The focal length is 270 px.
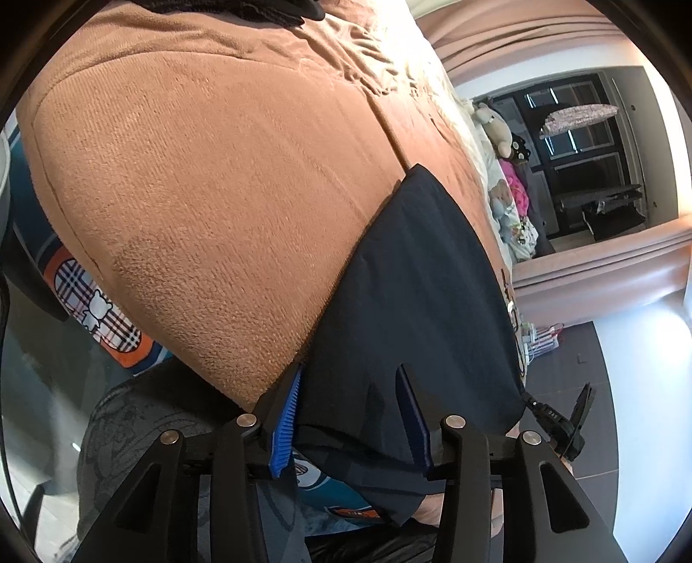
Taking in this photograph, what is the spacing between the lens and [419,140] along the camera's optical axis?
0.39 meters

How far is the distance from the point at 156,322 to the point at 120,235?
0.105ft

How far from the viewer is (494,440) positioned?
2.63 inches

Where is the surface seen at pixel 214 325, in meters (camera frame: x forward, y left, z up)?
(0.085, 0.046, -0.008)

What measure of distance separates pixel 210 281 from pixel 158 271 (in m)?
0.02

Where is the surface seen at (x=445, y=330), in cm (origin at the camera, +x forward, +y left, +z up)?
(19.2, -7.5, -2.2)

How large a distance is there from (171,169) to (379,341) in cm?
12.7

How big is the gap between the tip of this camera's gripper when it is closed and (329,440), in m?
0.04

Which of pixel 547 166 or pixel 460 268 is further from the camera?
pixel 547 166

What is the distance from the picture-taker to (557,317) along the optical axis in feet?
4.83

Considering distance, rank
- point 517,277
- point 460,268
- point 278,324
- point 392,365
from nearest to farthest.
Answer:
point 278,324
point 392,365
point 460,268
point 517,277

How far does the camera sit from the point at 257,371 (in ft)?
0.32

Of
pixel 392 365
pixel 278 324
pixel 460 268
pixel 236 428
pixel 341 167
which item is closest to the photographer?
pixel 236 428

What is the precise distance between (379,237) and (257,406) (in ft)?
0.42

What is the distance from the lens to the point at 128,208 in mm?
62

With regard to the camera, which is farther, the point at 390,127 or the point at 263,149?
the point at 390,127

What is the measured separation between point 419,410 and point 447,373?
0.382 ft

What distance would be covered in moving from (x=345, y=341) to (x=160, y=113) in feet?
0.43

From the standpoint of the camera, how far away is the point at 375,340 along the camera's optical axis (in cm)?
13.8

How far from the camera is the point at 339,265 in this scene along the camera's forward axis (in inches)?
5.75

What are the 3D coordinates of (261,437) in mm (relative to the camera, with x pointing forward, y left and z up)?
(69, 25, -40)

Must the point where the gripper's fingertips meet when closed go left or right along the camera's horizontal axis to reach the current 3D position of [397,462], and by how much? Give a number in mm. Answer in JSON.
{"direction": "right", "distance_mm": 29}

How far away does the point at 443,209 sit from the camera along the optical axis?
23.2 centimetres

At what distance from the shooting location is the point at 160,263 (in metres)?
0.07

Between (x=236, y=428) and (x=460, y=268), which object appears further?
(x=460, y=268)

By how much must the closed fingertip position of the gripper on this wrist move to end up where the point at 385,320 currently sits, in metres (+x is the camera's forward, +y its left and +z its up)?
(0.019, -0.023, 0.024)

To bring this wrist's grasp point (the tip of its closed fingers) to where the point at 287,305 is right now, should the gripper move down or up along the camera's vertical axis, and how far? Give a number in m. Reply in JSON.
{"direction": "up", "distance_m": 0.033}
